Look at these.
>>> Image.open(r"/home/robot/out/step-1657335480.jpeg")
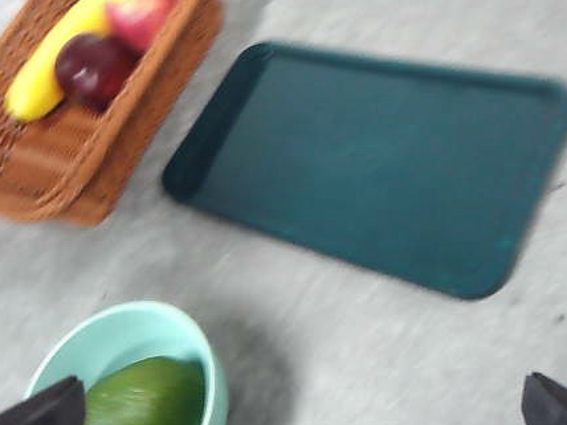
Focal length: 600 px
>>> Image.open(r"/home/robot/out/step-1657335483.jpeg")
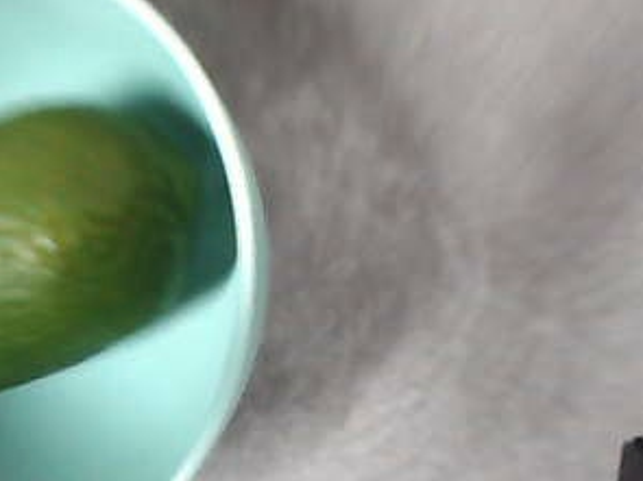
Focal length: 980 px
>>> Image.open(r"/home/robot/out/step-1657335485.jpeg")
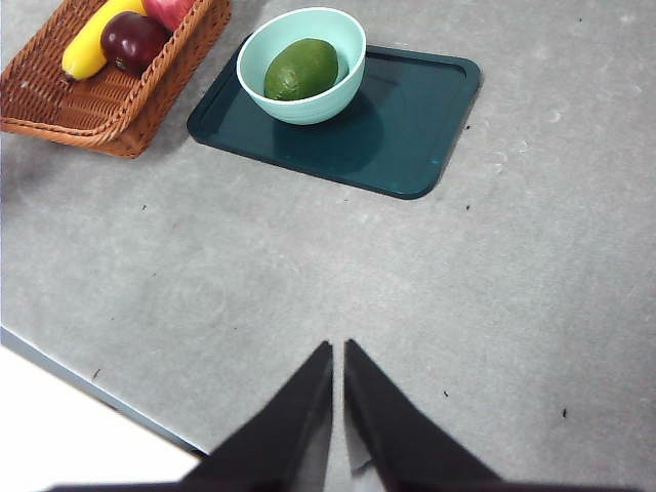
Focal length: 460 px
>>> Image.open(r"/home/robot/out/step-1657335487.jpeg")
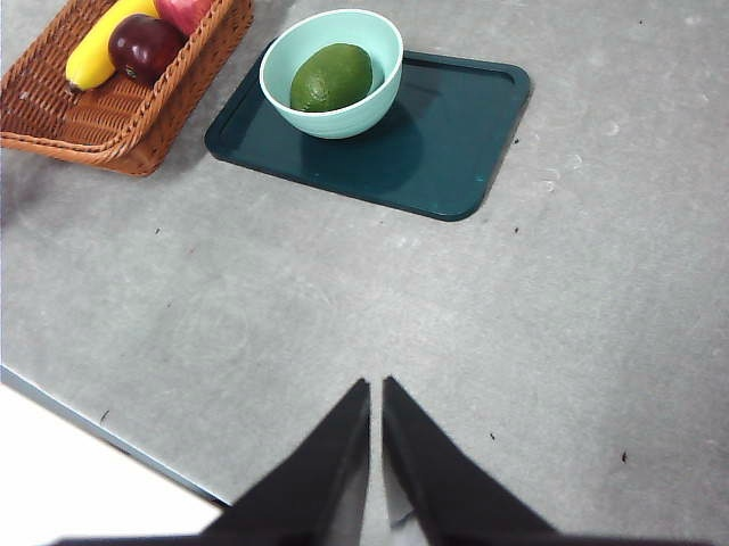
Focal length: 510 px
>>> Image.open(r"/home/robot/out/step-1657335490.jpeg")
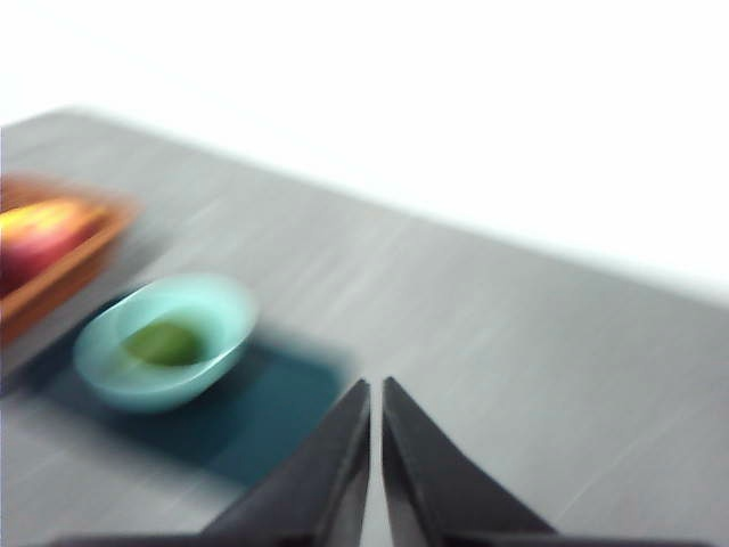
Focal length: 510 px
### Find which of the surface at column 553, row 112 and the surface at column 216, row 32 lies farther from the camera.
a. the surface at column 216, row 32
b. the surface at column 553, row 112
a

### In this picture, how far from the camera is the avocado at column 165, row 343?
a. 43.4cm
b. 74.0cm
a

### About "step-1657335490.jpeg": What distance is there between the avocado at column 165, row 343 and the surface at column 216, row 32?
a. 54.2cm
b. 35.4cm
a

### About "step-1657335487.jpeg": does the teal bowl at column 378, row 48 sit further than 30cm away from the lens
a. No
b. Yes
b

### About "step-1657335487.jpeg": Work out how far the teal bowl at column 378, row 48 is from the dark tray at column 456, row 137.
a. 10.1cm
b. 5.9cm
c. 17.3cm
a

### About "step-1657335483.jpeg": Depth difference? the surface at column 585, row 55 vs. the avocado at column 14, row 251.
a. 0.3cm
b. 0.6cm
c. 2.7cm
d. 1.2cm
c

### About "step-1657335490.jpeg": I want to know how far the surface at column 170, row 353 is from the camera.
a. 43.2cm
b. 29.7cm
a

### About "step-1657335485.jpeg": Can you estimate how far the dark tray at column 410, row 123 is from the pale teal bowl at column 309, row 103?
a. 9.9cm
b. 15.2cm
a

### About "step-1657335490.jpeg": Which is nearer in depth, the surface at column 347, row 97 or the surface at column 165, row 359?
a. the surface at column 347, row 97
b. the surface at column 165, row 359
b

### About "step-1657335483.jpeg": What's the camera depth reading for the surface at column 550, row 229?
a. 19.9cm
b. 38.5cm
a

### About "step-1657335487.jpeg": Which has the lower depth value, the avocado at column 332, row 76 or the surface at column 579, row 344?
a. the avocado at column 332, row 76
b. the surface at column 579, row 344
b

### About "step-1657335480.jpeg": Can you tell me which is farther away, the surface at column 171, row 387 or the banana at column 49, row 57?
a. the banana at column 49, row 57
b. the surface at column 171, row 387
a

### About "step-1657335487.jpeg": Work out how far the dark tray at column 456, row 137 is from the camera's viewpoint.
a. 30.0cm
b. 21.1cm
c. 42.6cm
c

